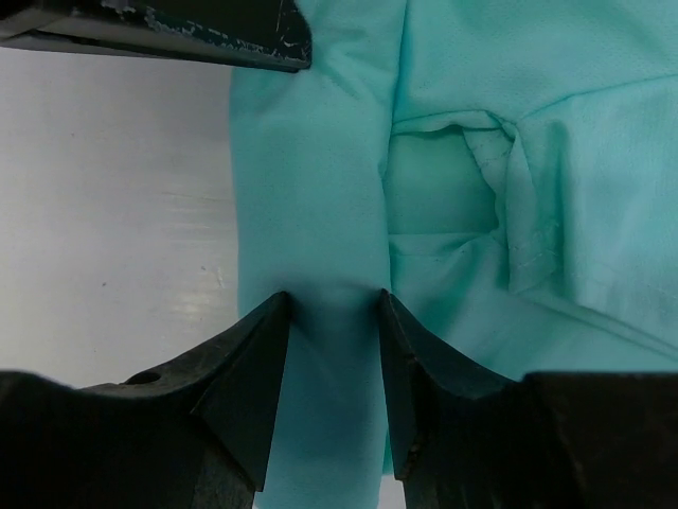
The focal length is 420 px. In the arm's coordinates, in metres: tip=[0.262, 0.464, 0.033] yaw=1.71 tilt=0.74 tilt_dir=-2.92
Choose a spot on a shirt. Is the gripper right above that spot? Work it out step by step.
Shirt: at (318, 180)
Going straight down, the gripper lands at: (332, 304)
Gap right in the image ≈ -0.004 m
Gap up in the image ≈ 0.043 m
Image right, in the arm's axes = (cos(yaw), sin(yaw)) = (cos(1.71), sin(1.71)) = (-0.139, 0.990)
Image up, in the arm's axes = (-sin(yaw), cos(yaw)) = (-0.990, -0.139)
Move = gap right × image right + gap up × image up = -0.004 × (-0.139, 0.990) + 0.043 × (-0.990, -0.139) = (-0.042, -0.010) m
Target = tip + move = (0.262, 0.464) + (-0.042, -0.010) = (0.220, 0.454) m
Length of the move = √((-0.042)² + (-0.010)²) = 0.043 m
Lined up (within 0.02 m)? 0.043 ≥ 0.02, so no
